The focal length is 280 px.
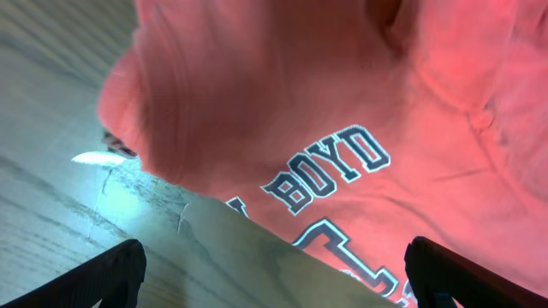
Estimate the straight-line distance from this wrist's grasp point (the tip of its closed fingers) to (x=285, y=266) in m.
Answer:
0.14

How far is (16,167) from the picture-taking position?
0.526 feet

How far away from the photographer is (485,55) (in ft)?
0.67

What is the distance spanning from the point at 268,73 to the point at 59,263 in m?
0.18

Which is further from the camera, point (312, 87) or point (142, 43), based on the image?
point (312, 87)

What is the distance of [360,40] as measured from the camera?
18.9 centimetres

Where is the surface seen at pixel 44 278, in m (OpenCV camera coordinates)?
(-0.150, 0.081, 0.179)

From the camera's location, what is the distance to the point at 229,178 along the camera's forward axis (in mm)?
191

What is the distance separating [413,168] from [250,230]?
0.452 feet

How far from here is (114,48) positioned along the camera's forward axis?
6.25 inches

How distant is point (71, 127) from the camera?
163 mm

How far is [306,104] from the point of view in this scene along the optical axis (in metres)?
0.19

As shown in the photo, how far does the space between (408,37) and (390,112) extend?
0.05m

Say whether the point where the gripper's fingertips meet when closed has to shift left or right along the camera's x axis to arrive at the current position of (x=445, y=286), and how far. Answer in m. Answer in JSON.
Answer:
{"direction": "right", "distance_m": 0.047}

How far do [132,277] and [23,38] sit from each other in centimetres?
14.8

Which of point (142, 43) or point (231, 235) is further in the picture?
point (231, 235)

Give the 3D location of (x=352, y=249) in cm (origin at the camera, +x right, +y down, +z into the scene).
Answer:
(6.3, 7.9, 23.0)

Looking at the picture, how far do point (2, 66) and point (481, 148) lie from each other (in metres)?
0.33

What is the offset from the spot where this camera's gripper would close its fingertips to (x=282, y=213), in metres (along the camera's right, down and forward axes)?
(0.005, 0.010, 0.112)

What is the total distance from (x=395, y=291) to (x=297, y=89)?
198 millimetres

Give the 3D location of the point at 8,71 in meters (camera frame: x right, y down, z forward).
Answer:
(-0.145, -0.045, 0.149)

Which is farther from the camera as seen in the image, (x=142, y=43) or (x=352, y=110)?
(x=352, y=110)

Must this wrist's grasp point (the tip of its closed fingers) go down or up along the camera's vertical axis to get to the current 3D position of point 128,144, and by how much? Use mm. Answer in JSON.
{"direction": "up", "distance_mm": 40}

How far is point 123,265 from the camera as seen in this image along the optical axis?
8.2 centimetres

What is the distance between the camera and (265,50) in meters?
0.18
